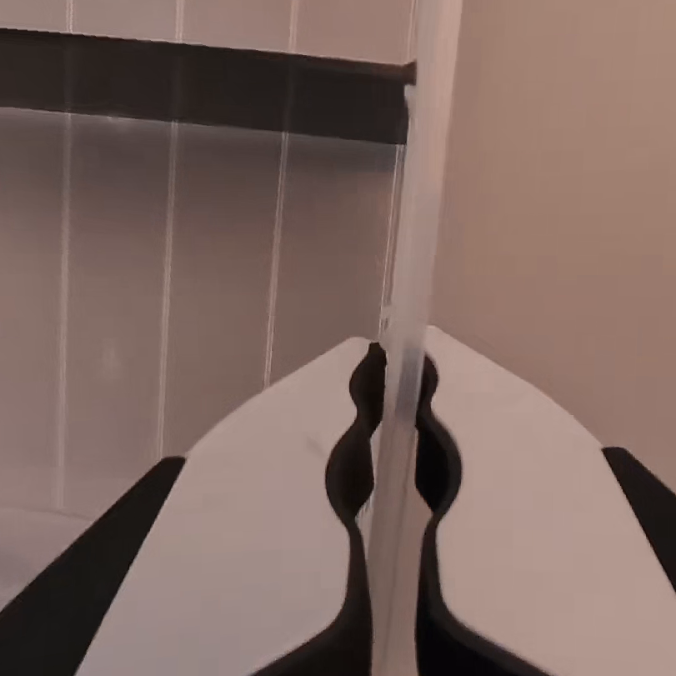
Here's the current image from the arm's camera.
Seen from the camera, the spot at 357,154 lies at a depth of 8.0 in.
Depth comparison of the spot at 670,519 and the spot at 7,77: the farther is the spot at 7,77.
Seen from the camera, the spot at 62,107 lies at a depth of 8.4 in.
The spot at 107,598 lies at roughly 3.0 in from the camera.
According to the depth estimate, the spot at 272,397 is 4.3 in from the camera.
